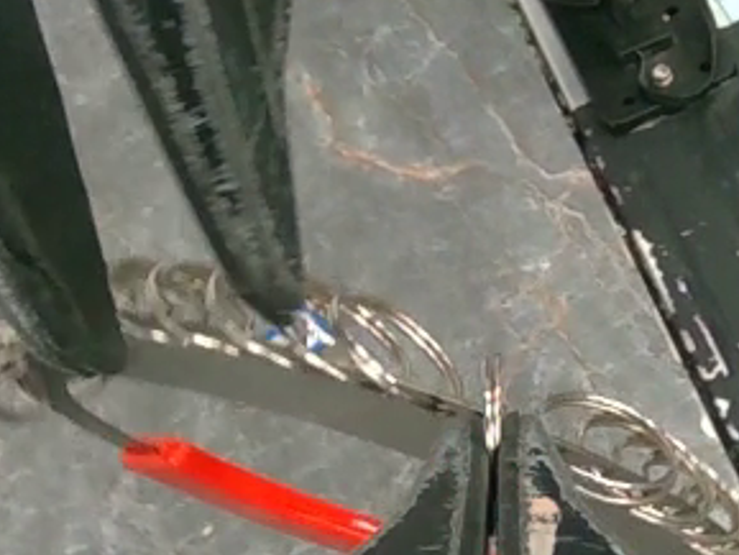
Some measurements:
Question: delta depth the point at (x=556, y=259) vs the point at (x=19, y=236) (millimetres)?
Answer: 391mm

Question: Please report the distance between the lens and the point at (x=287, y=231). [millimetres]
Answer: 120mm

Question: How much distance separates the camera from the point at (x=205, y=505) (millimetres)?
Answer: 512mm

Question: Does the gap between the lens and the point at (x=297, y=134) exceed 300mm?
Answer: Yes

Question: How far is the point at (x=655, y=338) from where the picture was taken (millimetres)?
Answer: 471mm

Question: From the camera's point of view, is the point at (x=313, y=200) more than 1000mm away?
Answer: No

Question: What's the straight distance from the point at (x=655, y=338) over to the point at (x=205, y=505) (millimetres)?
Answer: 216mm

